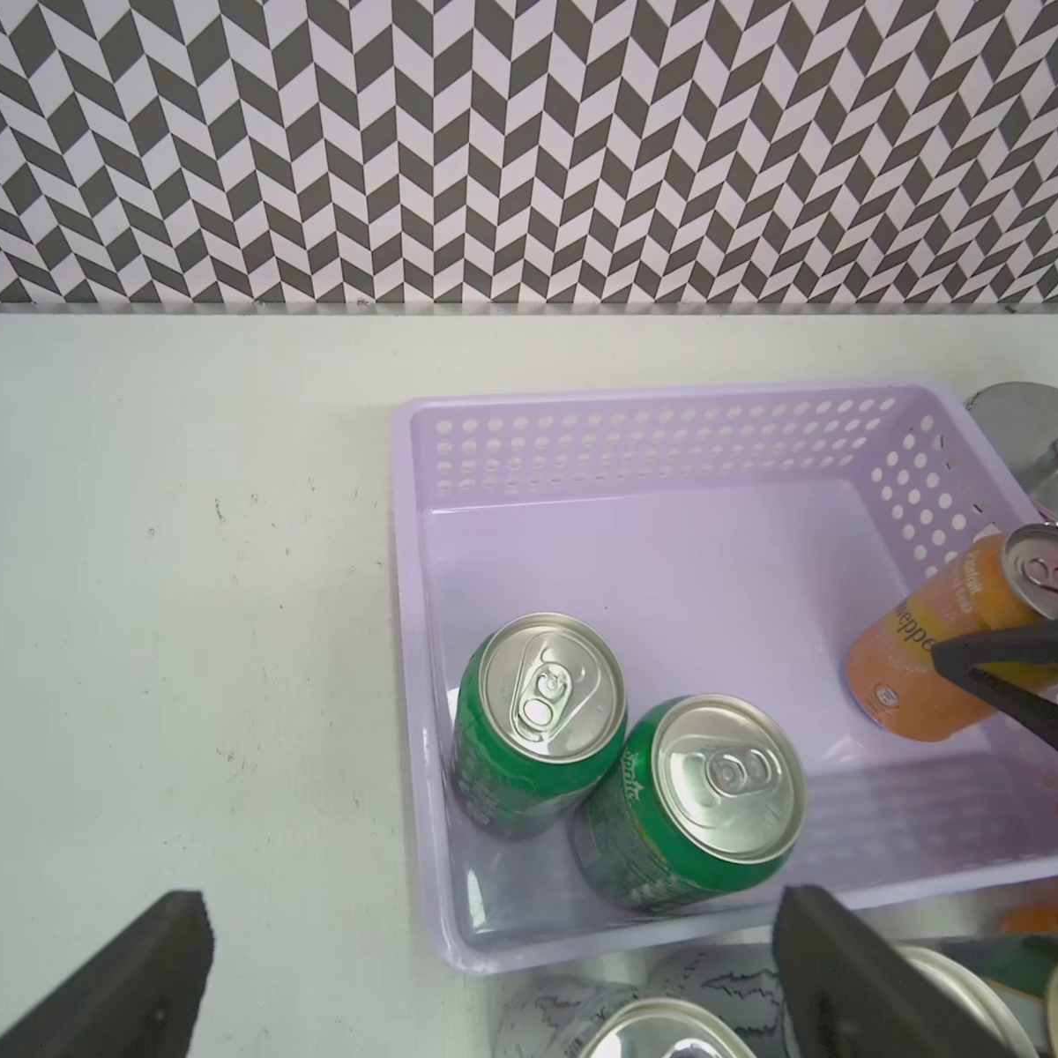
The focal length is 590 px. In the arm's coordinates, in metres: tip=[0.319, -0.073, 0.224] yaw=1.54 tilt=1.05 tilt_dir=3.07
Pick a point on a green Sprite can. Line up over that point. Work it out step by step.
Green Sprite can: at (539, 718)
Spot straight below the gripper: (432, 942)
Gap right in the image ≈ 0.036 m
Gap up in the image ≈ 0.062 m
Image right, in the arm's axes = (cos(yaw), sin(yaw)) = (cos(1.54), sin(1.54)) = (0.031, 1.000)
Image up, in the arm's axes = (-sin(yaw), cos(yaw)) = (-1.000, 0.031)
Move = gap right × image right + gap up × image up = 0.036 × (0.031, 1.000) + 0.062 × (-1.000, 0.031) = (-0.061, 0.038) m
New position = tip + move = (0.319, -0.073) + (-0.061, 0.038) = (0.258, -0.035) m
Distance to move = √((-0.061)² + 0.038²) = 0.072 m
Lined up already (within 0.02 m)? 0.072 ≥ 0.02, so no
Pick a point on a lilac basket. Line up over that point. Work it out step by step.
Lilac basket: at (721, 519)
Spot straight below the gripper: (432, 942)
Gap right in the image ≈ 0.192 m
Gap up in the image ≈ 0.232 m
Image right, in the arm's axes = (cos(yaw), sin(yaw)) = (cos(1.54), sin(1.54)) = (0.031, 1.000)
Image up, in the arm's axes = (-sin(yaw), cos(yaw)) = (-1.000, 0.031)
Move = gap right × image right + gap up × image up = 0.192 × (0.031, 1.000) + 0.232 × (-1.000, 0.031) = (-0.226, 0.199) m
New position = tip + move = (0.319, -0.073) + (-0.226, 0.199) = (0.093, 0.126) m
Distance to move = √((-0.226)² + 0.199²) = 0.301 m
Lined up already (within 0.02 m)? 0.301 ≥ 0.02, so no
